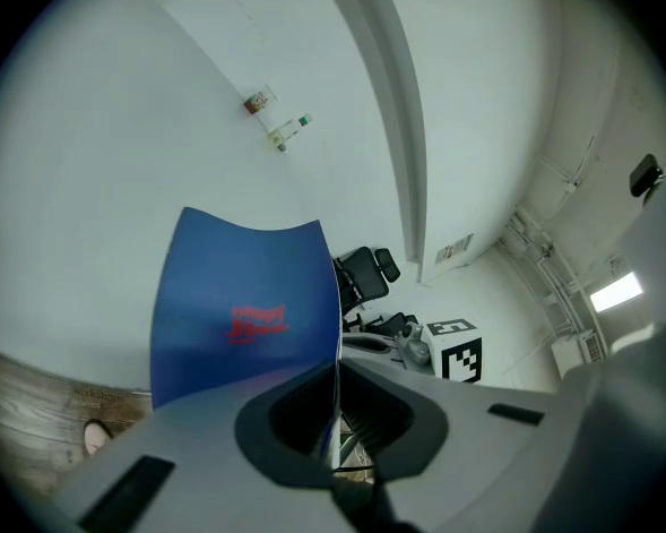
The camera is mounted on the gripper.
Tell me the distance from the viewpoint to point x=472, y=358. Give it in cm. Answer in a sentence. Point x=472, y=358 lies at roughly 12.6 cm from the camera.
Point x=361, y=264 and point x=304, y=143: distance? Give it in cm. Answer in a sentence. The distance from point x=361, y=264 to point x=304, y=143 is 112.5 cm.
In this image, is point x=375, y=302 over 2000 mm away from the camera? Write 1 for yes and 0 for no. 1
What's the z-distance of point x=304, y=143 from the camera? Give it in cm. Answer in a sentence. The distance between the lens and point x=304, y=143 is 79.0 cm.
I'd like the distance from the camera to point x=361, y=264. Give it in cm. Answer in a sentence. The depth of point x=361, y=264 is 162.5 cm.
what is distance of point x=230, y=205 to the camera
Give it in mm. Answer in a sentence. From the viewpoint of this photo, point x=230, y=205 is 211 mm away.
